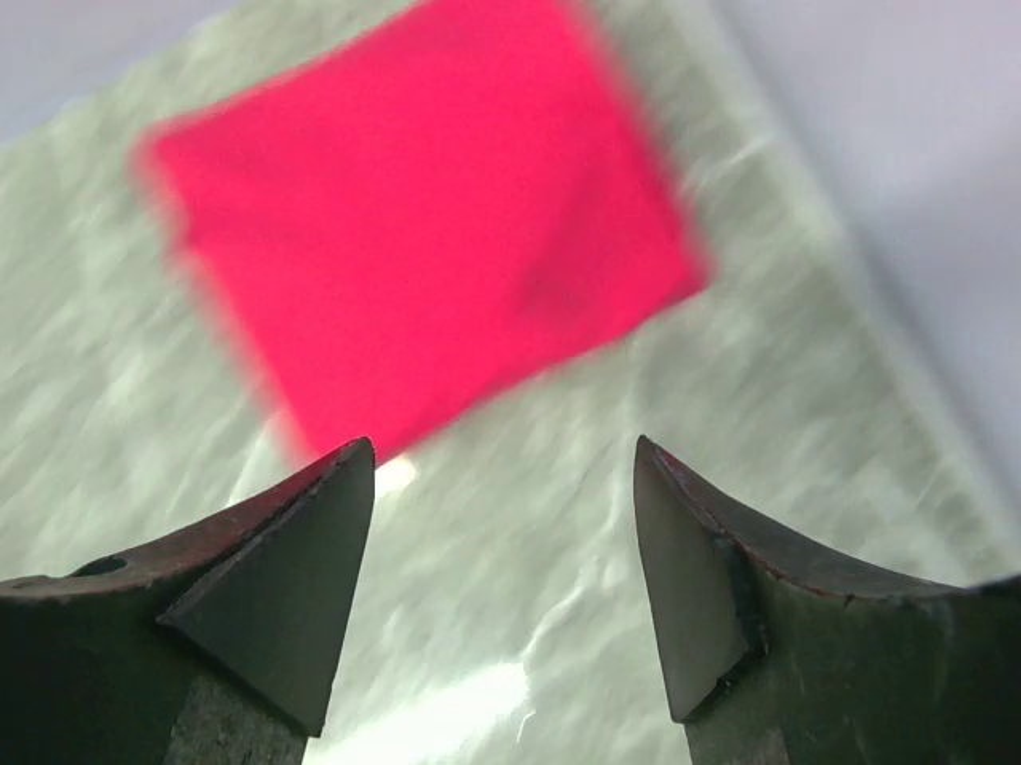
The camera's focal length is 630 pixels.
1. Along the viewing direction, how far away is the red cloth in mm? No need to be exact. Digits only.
298
